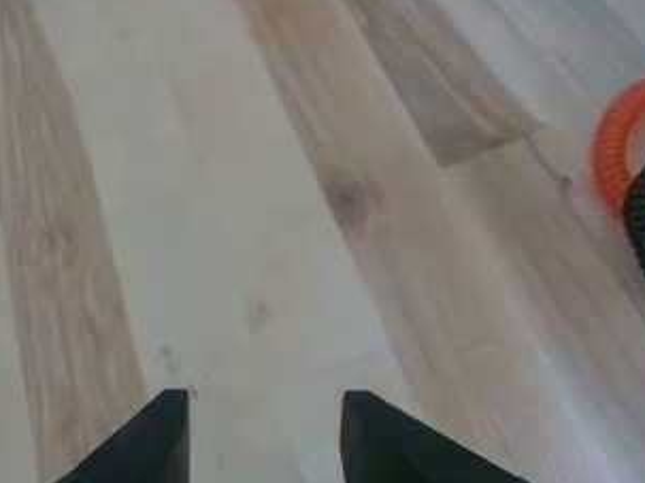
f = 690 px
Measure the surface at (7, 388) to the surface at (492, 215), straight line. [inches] 7.6 inches
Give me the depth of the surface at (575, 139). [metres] 0.274 metres
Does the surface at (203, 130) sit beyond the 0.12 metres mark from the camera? Yes
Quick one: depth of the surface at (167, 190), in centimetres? 28.7 centimetres
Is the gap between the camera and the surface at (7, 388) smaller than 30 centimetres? Yes
